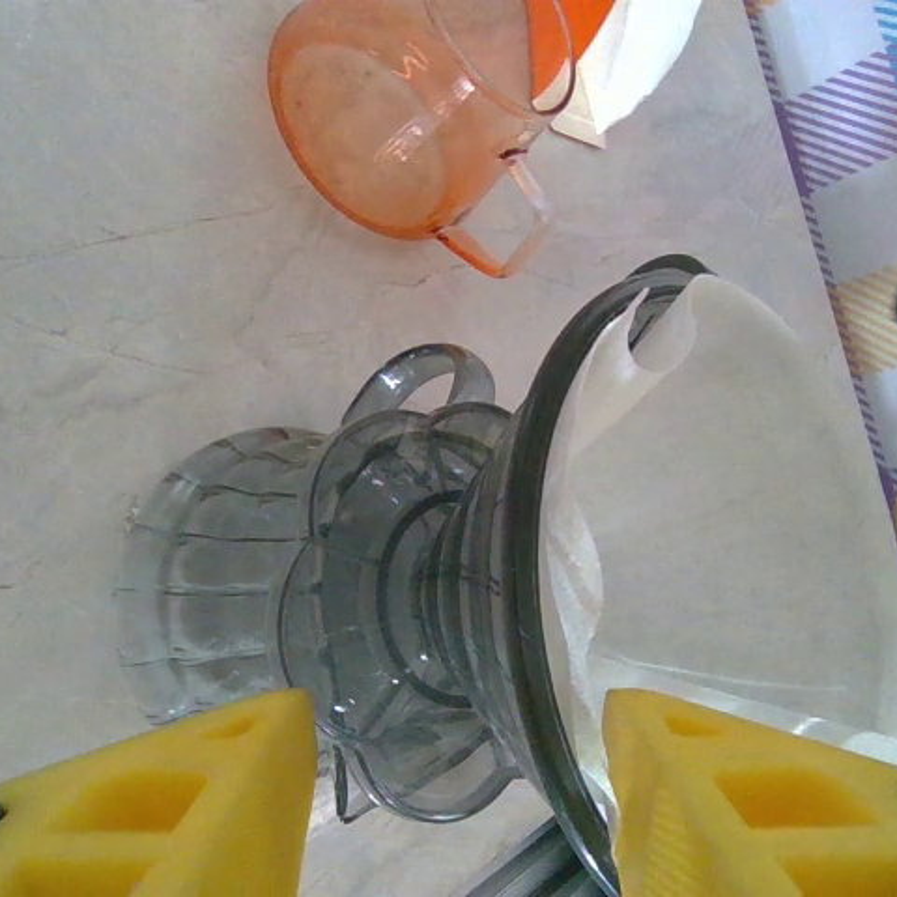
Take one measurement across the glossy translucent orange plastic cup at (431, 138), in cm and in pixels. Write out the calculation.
Actual size: about 9.5 cm
Edge pixels: (284, 138), (533, 138)
Size in pixels = 533 - 284 = 249 px
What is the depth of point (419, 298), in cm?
31.8
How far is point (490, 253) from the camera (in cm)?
35.4
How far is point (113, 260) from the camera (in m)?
0.235
